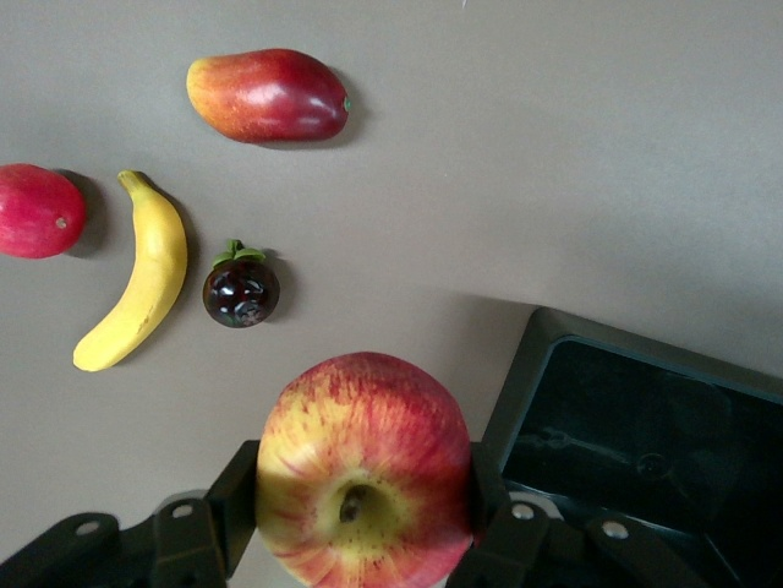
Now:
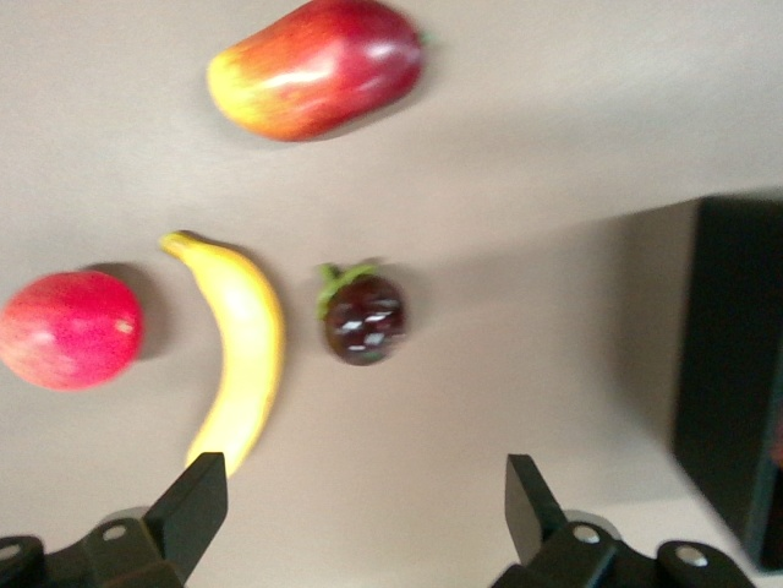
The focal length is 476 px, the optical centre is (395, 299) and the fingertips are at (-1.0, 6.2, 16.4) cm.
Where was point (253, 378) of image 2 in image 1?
[142, 302]
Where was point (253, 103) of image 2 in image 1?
[207, 103]
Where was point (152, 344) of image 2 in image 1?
[84, 247]
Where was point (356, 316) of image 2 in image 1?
[230, 286]
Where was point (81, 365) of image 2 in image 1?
[17, 238]
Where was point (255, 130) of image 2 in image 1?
[205, 121]
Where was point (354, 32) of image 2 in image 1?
[292, 82]
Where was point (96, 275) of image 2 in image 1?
[60, 178]
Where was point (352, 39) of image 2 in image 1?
[289, 86]
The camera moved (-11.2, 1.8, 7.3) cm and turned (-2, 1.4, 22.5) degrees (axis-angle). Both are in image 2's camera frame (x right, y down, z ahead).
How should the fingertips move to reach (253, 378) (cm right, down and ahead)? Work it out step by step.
Match in image 1: (142, 302)
Lens distortion: small
With the camera's turn undone = (142, 302) rotated by (2, -1.4, -22.5) degrees = (146, 386)
Parallax in x = 146 - 253 = -107 px
Pixels from centre = 146 - 395 = -249 px
Depth = (focal length * move right - pixels from centre * move ahead) / parallax = (476 * (-11.2) - (-249) * 7.3) / (-107) = (-5331.2 - (-1817.7)) / (-107) = -3513.5 / (-107) = 32.8 cm
Right of the camera = (x - centre x) * depth / focal length = (253 - 395) * 32.8 / 476 = -9.8 cm
Down from the camera = (y - centre y) * depth / focal length = (378 - 299) * 32.8 / 476 = 5.4 cm
From the fingertips = (right, down, depth) - fingertips = (-9.8, 5.4, 32.8) - (-1.0, 6.2, 16.4) = (-8.8, -0.8, 16.4) cm
Between the fingers? no
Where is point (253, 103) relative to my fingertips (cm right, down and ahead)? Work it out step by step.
Match in image 1: (207, 103)
Lens distortion: small
With the camera's turn undone = (207, 103) rotated by (2, -1.4, -22.5) degrees = (126, 173)
Parallax in x = 126 - 253 = -127 px
Pixels from centre = 126 - 395 = -269 px
Depth = (focal length * move right - pixels from centre * move ahead) / parallax = (476 * (-11.2) - (-269) * 7.3) / (-127) = (-5331.2 - (-1963.7)) / (-127) = -3367.5 / (-127) = 26.5 cm
Right of the camera = (x - centre x) * depth / focal length = (253 - 395) * 26.5 / 476 = -7.9 cm
Down from the camera = (y - centre y) * depth / focal length = (103 - 299) * 26.5 / 476 = -10.9 cm
From the fingertips = (right, down, depth) - fingertips = (-7.9, -10.9, 26.5) - (-1.0, 6.2, 16.4) = (-6.9, -17.1, 10.1) cm
Between the fingers? no
